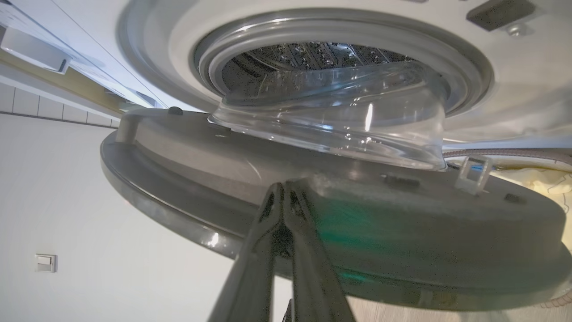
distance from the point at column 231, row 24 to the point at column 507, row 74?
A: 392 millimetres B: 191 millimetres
B: 191 millimetres
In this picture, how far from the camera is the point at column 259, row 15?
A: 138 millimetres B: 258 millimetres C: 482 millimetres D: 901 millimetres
A: 138 millimetres
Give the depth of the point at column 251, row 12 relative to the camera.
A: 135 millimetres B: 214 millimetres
A: 135 millimetres
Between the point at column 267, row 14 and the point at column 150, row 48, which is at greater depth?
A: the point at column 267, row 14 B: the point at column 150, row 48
B: the point at column 150, row 48
